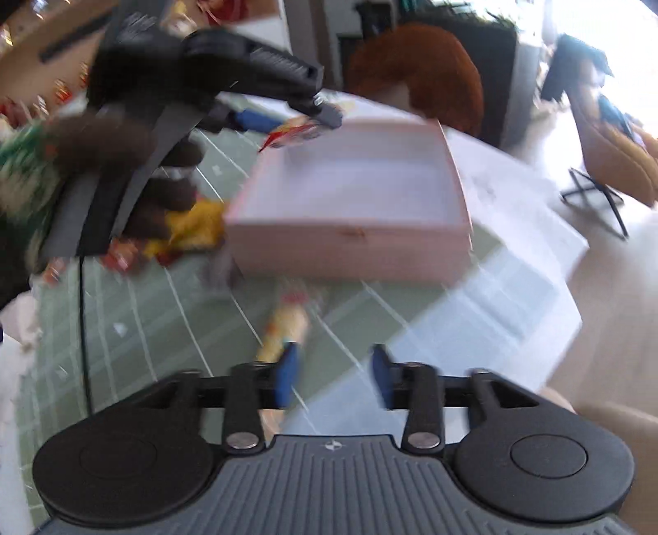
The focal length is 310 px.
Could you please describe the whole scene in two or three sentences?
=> A robot gripper is in the foreground, facing a table with a green and white checked covering, an open box and some small colourful wrapped items. Another gripper reaches in from the left, holding a small red wrapped item near the box. Chairs and a bright floor area can be seen in the background.
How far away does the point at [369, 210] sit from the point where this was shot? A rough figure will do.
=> 31 centimetres or so.
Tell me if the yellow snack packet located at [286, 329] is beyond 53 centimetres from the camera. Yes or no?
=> no
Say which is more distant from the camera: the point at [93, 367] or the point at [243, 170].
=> The point at [243, 170].
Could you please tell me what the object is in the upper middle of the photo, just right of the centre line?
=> An open pink box
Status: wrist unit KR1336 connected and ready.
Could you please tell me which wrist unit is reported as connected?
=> The connected wrist unit is KR1336.
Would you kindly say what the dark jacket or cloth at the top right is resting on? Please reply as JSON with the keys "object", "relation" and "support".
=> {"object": "dark jacket or cloth", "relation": "on", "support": "chair"}
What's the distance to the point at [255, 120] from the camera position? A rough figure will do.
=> 22 centimetres from the camera.
